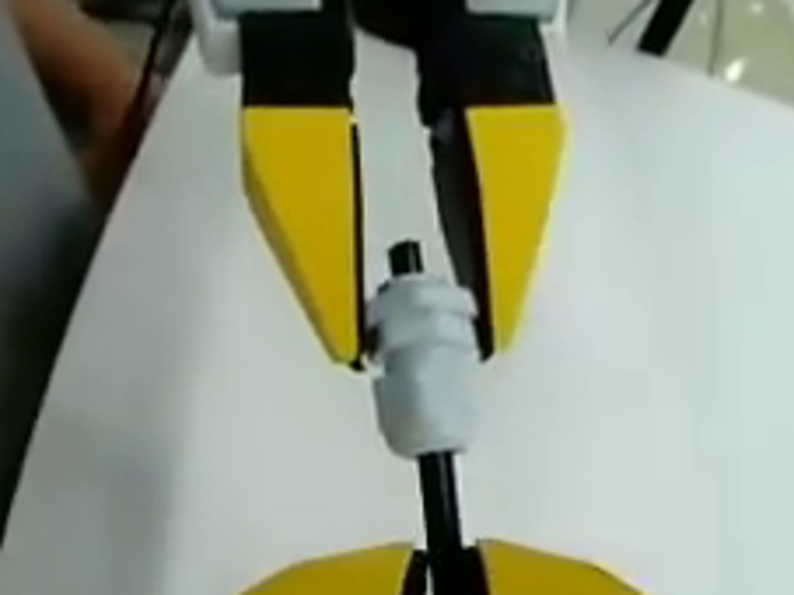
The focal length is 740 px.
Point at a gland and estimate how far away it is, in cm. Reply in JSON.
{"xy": [421, 348], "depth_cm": 12.7}
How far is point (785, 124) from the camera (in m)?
0.635
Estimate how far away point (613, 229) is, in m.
0.438
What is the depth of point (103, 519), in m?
0.230
